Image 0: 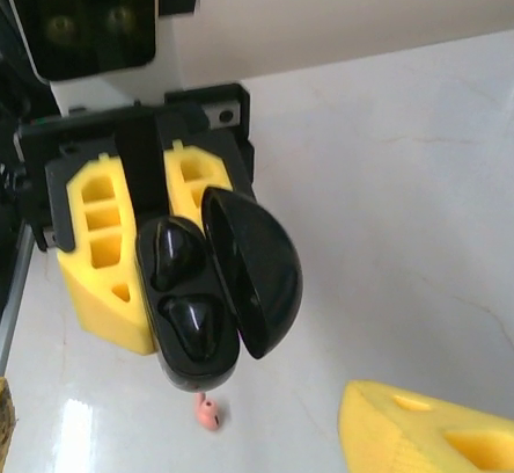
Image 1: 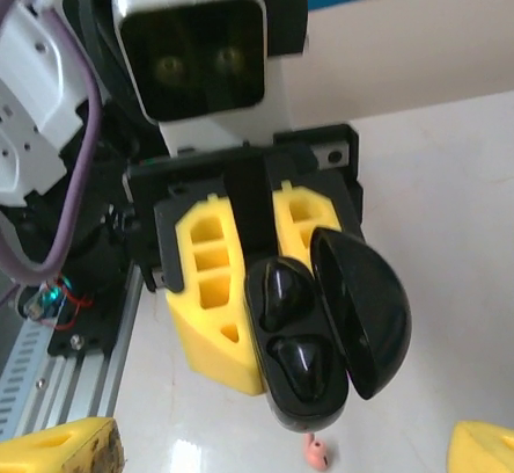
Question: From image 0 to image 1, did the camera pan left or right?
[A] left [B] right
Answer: [A]

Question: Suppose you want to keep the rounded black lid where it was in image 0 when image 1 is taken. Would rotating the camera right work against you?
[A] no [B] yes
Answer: [A]

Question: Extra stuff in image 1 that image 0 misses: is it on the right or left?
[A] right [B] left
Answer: [B]

